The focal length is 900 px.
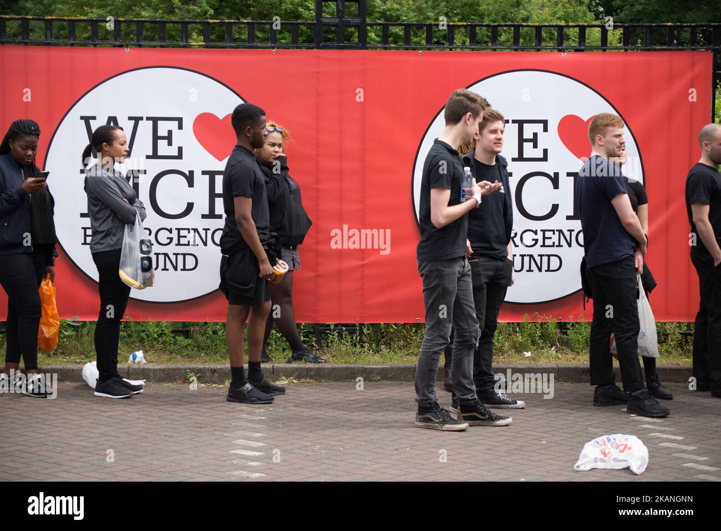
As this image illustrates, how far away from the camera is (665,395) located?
7.23 m

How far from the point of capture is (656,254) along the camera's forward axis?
848cm

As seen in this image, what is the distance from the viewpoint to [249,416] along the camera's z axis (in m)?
6.52

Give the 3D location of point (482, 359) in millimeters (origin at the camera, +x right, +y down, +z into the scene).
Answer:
(936, 721, 6898)

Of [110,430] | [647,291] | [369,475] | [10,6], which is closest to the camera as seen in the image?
[369,475]

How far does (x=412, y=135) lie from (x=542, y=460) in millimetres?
3858

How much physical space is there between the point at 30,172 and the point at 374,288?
3.17 meters

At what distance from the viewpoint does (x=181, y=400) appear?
7.09 meters

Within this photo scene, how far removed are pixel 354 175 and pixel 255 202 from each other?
5.52 feet

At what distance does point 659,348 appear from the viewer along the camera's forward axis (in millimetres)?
8680

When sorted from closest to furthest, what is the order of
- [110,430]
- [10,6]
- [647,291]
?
1. [110,430]
2. [647,291]
3. [10,6]

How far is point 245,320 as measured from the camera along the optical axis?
23.1ft

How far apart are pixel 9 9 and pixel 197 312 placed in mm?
13799

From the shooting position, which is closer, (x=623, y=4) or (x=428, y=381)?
(x=428, y=381)

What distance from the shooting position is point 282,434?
236 inches

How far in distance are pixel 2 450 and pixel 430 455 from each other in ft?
8.59

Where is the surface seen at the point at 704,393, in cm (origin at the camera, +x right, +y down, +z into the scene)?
(289, 108, 754)

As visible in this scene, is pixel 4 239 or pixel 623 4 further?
pixel 623 4

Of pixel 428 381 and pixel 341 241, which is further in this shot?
pixel 341 241

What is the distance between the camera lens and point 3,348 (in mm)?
8406

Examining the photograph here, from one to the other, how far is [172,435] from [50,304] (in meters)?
2.15

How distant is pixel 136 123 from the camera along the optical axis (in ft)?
27.3

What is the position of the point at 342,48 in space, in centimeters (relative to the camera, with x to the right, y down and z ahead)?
(-17, -201, 830)
